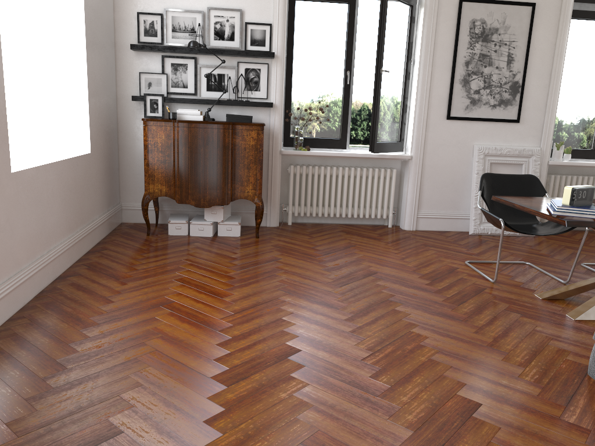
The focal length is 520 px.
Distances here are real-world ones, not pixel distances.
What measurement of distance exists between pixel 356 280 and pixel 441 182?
2516 mm

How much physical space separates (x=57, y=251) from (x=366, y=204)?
11.8 ft

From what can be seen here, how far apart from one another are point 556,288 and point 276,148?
10.7 ft

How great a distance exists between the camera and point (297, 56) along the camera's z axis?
5993mm

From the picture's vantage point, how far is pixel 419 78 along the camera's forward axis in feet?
19.3

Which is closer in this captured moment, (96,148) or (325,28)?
(96,148)

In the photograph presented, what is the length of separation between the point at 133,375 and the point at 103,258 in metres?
2.20

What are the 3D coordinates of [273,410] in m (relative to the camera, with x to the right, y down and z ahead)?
(-0.11, 0.80, 2.33)

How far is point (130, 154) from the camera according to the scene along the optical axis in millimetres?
5808

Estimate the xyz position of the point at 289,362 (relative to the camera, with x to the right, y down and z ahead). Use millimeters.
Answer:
(-43, 696, 2791)

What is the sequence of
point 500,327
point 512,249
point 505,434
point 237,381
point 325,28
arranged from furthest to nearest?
point 325,28
point 512,249
point 500,327
point 237,381
point 505,434

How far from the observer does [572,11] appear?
19.3 feet

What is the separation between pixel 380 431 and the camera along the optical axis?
221 centimetres

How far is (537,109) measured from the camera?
610 cm

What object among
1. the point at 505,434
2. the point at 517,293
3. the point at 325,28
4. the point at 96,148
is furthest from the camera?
the point at 325,28

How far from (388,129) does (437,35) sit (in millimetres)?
1158

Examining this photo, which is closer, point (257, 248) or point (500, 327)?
point (500, 327)

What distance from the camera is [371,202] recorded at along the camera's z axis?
6.43 meters

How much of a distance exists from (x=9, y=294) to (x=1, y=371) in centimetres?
76

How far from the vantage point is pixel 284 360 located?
2808 millimetres

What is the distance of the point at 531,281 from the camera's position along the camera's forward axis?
444cm

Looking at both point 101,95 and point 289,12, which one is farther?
point 289,12

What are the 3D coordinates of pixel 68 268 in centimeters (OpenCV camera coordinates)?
(-187, 28, 421)
